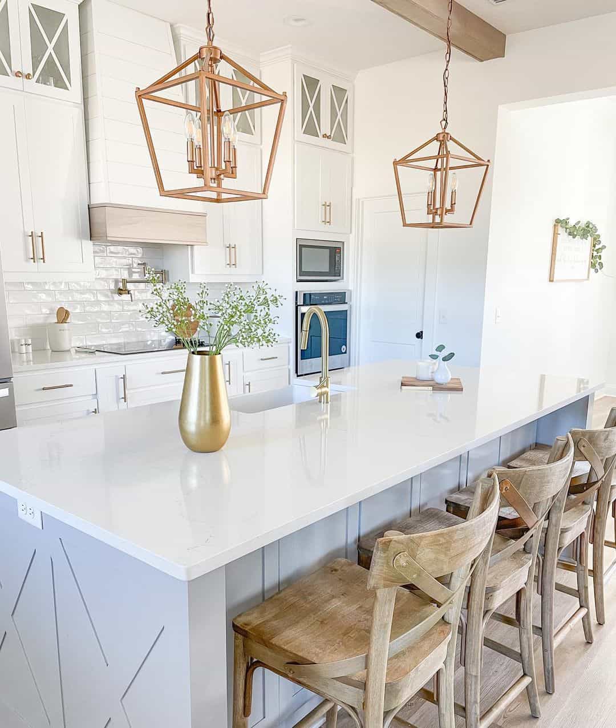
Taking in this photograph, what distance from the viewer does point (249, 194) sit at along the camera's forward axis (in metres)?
1.72

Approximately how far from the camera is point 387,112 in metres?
4.73

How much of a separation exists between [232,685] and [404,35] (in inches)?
161

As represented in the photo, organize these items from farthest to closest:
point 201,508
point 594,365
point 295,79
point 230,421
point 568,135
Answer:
point 594,365 → point 568,135 → point 295,79 → point 230,421 → point 201,508

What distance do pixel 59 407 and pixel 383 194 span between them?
9.93ft

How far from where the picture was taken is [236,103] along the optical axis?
4.34 meters

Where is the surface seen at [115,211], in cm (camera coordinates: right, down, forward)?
(-117, -93, 356)

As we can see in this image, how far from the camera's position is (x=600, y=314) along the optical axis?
691 centimetres

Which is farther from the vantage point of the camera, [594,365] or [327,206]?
[594,365]

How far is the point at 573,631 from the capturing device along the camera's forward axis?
2449 millimetres

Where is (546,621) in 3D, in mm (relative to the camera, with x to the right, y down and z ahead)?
(836, 901, 2053)

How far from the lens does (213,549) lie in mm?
1108

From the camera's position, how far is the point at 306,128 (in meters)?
4.57

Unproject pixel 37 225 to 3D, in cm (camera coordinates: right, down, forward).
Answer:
(-155, -80, 337)

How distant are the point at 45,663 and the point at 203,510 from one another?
0.75 metres

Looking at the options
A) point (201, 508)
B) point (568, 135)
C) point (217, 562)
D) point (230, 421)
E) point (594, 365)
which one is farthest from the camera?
point (594, 365)

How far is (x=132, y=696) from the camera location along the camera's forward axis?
1.31 meters

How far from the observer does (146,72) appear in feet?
12.2

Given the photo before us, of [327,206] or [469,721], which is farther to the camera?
[327,206]

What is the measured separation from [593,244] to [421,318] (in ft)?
9.42

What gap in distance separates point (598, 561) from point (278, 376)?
2.74 m

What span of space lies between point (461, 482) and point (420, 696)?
0.99m

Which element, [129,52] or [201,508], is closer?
[201,508]
